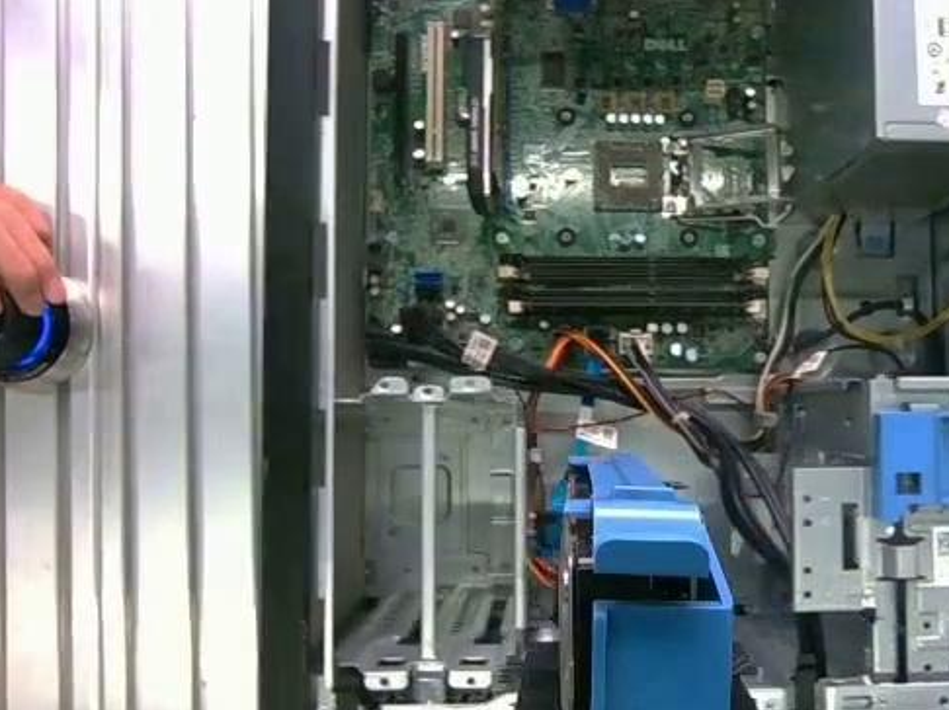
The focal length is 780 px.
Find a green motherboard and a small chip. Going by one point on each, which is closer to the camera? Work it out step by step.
Green motherboard: pixel (619, 213), depth ≈ 47.3 cm
Small chip: pixel (481, 346), depth ≈ 39.6 cm
Compare the depths: 39.6 < 47.3
Answer: small chip
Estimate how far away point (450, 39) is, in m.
0.465
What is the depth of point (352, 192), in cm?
43.2
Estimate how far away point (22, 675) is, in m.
0.466
